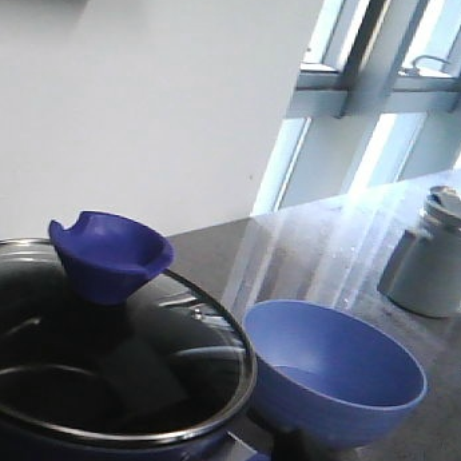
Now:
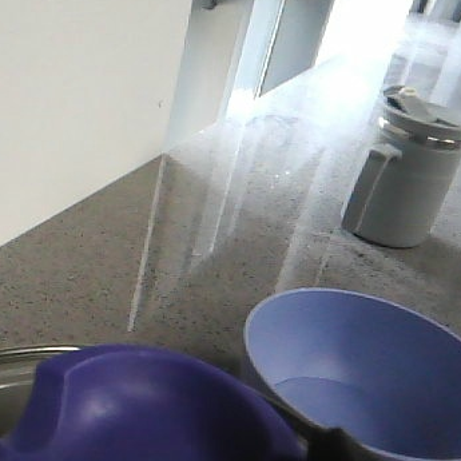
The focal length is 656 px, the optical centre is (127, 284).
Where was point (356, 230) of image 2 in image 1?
[388, 294]
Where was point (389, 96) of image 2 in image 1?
[433, 193]
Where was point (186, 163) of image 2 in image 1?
[267, 227]
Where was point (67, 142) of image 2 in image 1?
[167, 188]
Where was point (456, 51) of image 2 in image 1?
out of view
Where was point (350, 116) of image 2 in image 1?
hidden
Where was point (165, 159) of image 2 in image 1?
[251, 221]
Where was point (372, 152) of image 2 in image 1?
[406, 232]
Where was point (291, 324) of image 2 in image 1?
[290, 325]
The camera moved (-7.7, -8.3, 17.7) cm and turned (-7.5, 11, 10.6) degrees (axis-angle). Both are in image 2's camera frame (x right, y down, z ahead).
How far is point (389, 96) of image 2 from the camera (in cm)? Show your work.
Match in image 1: (433, 193)
Lens distortion: small
Without the rotation = (433, 193) rotated by (7.5, -11, -10.6) degrees = (270, 70)
Shift in x = 270 - 389 = -119 px
Pixels from centre = 270 - 127 = 143 px
Depth = (focal length * move right - pixels from centre * move ahead) / shift = (656 * (-7.7) - 143 * 17.7) / (-119) = (-5051.2 - 2531.1) / (-119) = -7582.3 / (-119) = 63.7 cm
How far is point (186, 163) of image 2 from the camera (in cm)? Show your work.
Match in image 1: (267, 227)
Lens distortion: small
Without the rotation = (267, 227) rotated by (7.5, -11, -10.6) degrees = (120, 128)
Shift in x = 120 - 186 = -66 px
Pixels from centre = 120 - 127 = -7 px
Depth = (focal length * move right - pixels from centre * move ahead) / shift = (656 * (-7.7) - (-7) * 17.7) / (-66) = (-5051.2 - (-123.9)) / (-66) = -4927.3 / (-66) = 74.7 cm
